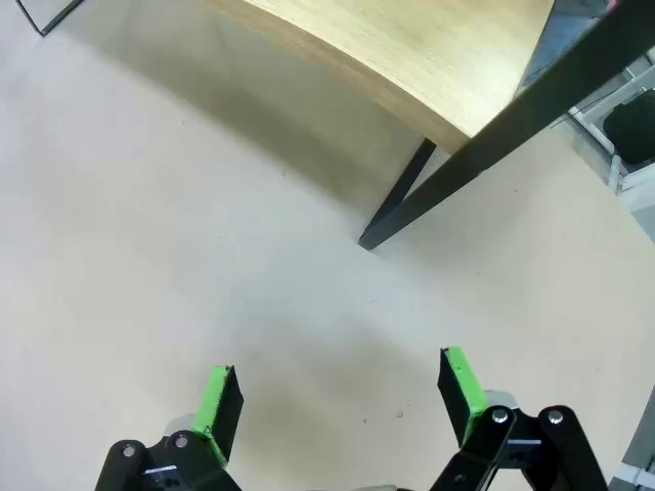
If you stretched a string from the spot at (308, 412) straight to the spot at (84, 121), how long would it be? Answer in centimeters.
I'd say 29.1 cm.
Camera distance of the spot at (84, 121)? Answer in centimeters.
Depth: 24.7 cm.
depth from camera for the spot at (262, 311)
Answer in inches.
Approximately 9.6 in.
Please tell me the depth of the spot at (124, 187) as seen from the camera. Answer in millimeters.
That's 244 mm.
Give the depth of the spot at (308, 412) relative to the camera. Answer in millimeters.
Maybe 238 mm.
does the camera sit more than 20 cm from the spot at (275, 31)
no
